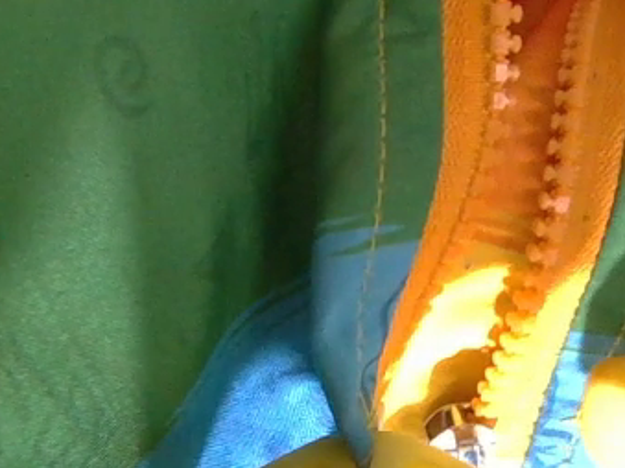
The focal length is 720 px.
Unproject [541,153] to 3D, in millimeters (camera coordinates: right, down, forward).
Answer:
(31, -11, 95)

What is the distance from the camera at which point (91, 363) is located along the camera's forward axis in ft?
0.235

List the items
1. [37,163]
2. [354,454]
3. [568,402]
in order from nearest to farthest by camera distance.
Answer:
1. [37,163]
2. [354,454]
3. [568,402]

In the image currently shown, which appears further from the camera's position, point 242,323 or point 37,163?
point 242,323

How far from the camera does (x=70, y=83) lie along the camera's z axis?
2.55 inches

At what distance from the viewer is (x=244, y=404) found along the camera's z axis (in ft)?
0.293

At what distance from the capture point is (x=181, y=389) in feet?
0.268

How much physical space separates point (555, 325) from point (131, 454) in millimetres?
59

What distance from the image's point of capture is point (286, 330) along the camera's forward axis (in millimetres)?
91

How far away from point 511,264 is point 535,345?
13mm

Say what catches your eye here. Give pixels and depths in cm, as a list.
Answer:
- orange zipper (518, 120): 9.5 cm

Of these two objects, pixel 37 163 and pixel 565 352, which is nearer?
pixel 37 163

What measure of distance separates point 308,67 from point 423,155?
0.057 feet

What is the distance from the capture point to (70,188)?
0.218 ft

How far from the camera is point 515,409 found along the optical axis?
0.345 feet

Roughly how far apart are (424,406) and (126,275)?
5.2 centimetres

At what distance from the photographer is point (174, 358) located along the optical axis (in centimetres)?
8.0

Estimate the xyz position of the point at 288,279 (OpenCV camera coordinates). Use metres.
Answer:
(-0.003, 0.006, 0.091)
